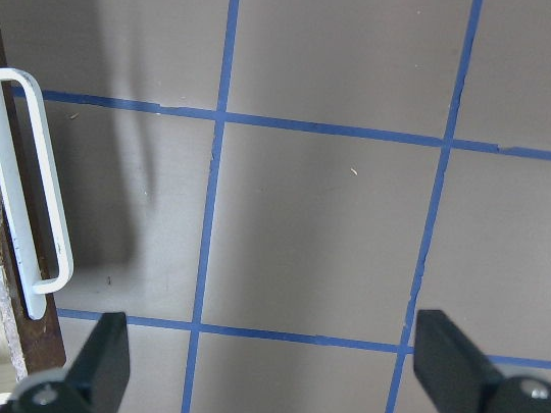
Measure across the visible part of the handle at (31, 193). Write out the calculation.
True size ≈ 17.1 cm
Edges: (6, 69), (51, 292)
Size in the image = sqrt((51 - 6)^2 + (292 - 69)^2) = 227 px
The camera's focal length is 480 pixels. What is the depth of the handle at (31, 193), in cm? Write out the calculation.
Distance = focal length * true size / size in the image = 480 * 17.1 / 227 = 36.2 cm
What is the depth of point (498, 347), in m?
0.547
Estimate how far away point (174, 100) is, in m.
0.488
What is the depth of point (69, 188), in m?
0.506
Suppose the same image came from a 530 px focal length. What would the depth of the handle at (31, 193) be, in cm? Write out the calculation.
Distance = focal length * true size / size in the image = 530 * 17.1 / 227 = 39.9 cm
